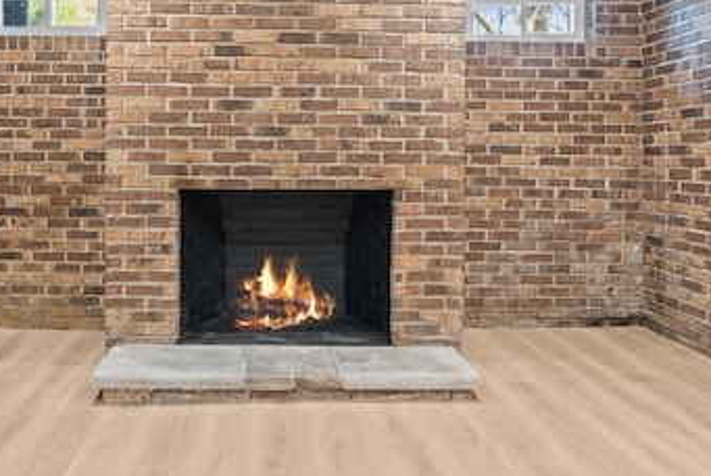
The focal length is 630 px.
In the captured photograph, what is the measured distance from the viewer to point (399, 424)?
119 inches

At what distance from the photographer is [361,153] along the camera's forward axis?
3.66m

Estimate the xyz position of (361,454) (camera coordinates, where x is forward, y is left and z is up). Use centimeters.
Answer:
(270, -1, -85)

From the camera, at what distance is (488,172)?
459cm

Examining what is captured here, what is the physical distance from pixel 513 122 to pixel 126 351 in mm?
3002

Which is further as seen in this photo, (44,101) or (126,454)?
(44,101)

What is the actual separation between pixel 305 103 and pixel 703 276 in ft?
8.66

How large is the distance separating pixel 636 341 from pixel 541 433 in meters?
1.81

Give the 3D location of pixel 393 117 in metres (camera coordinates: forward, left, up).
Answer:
(3.66, -0.21, 0.70)

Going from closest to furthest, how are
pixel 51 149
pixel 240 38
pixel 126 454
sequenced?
pixel 126 454, pixel 240 38, pixel 51 149

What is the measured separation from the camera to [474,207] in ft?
15.1

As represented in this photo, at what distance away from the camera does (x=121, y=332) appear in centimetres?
361

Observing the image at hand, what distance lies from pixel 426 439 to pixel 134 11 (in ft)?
8.83

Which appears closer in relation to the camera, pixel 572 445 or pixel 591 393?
pixel 572 445

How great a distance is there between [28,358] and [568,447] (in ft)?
9.56

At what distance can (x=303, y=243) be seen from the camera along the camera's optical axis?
4316 mm

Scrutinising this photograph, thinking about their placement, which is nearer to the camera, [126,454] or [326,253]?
[126,454]

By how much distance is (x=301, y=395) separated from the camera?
322cm

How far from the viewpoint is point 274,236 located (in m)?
4.26

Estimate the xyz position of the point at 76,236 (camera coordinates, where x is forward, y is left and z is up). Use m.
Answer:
(4.24, 1.94, 0.01)

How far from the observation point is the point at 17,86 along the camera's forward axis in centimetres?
405

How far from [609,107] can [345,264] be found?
7.21ft

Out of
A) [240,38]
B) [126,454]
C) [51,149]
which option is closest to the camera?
[126,454]
